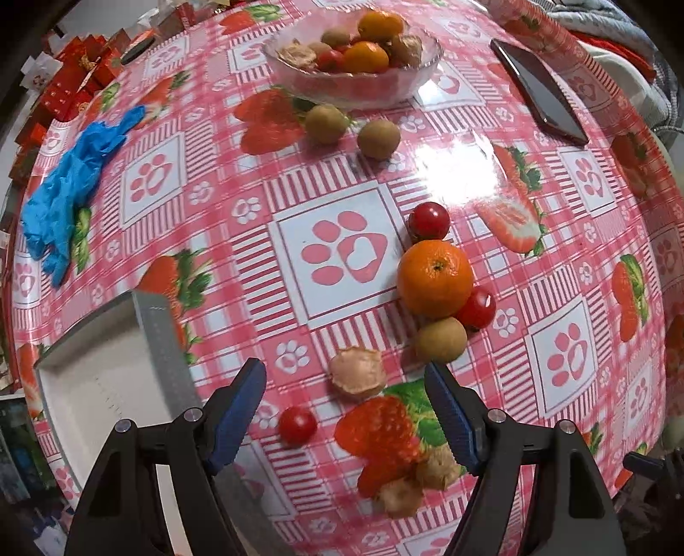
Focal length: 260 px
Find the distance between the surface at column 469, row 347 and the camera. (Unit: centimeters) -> 14 centimeters.
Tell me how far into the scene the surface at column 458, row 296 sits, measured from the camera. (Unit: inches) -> 5 inches.
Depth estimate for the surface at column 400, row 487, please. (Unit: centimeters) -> 12 centimeters.
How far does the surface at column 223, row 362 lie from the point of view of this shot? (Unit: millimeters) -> 144 millimeters.
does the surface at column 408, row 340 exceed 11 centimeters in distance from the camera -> Yes.
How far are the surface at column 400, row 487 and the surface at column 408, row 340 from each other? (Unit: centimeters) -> 9 centimeters.
